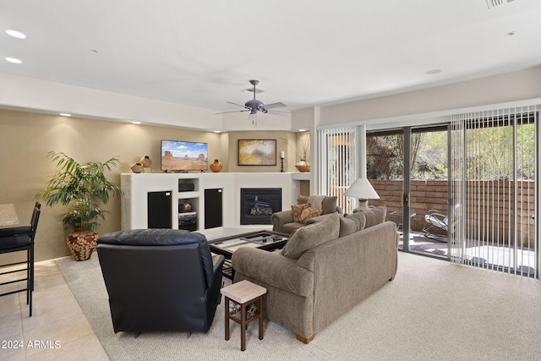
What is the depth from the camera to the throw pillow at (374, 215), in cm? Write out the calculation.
Opposite edges: (385, 206), (365, 228)
True size parallel to the image plane ~ 33.6 cm
Size in pixels = sqrt((385 - 365)**2 + (228 - 206)**2) = 30 px
Focal length ~ 290 px
Distance = focal length * true size / size in pixels = 290 * 33.6 / 30 = 324.8 cm
